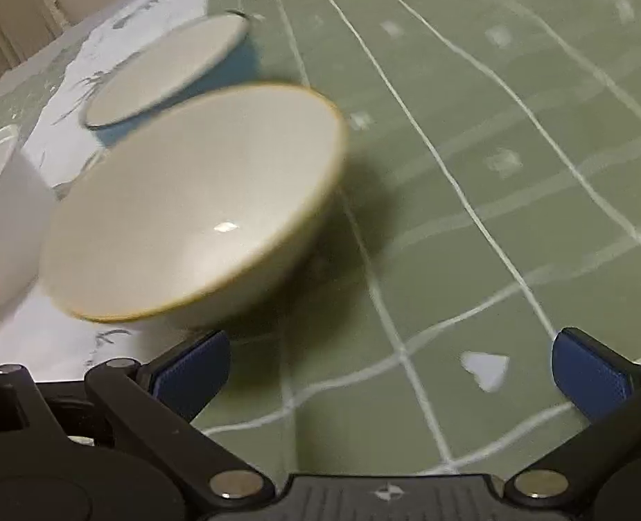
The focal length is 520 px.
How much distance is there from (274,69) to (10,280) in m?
0.270

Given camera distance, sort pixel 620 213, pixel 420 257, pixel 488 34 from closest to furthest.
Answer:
pixel 620 213, pixel 420 257, pixel 488 34

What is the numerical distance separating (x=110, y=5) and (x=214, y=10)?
721 millimetres

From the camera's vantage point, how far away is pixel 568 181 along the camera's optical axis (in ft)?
0.646

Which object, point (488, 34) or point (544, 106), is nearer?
point (544, 106)

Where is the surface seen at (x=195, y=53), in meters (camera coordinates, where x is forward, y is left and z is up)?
(0.372, 0.101, 0.158)

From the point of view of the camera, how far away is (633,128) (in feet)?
0.650

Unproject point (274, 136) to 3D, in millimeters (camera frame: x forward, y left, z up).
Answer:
(245, 23, 60)

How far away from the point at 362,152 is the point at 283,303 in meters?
0.098

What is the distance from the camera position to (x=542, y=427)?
0.470 ft

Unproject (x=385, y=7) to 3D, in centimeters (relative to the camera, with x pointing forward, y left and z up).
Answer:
(40.1, -5.2, 21.5)

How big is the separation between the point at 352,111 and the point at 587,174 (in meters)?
0.155

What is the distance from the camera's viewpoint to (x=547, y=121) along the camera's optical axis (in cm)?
22.5

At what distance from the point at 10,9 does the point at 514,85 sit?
2426 millimetres

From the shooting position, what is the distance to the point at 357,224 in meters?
0.236

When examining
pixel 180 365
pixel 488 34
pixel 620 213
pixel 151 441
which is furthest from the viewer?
pixel 488 34

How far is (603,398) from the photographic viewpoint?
3.93 inches

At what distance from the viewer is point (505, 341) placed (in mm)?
168

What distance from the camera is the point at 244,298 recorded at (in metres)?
0.190

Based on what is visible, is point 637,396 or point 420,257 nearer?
point 637,396

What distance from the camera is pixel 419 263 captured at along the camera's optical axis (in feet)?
0.676

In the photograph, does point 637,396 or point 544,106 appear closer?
point 637,396

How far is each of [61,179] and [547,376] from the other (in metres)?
0.463
